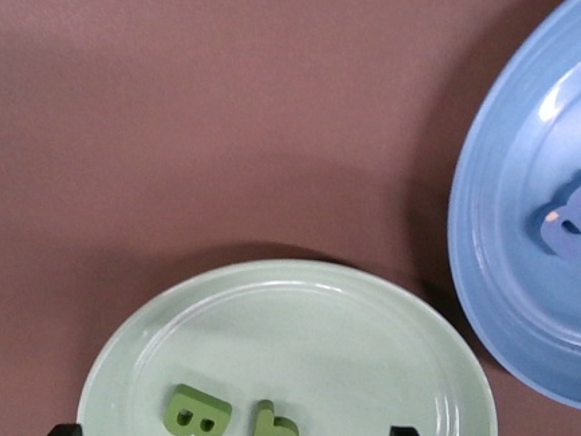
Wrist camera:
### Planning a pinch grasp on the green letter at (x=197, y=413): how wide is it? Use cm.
3.0 cm

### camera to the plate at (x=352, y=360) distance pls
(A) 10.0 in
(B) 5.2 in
A

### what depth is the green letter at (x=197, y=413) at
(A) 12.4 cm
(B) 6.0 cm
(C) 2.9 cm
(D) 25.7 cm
D

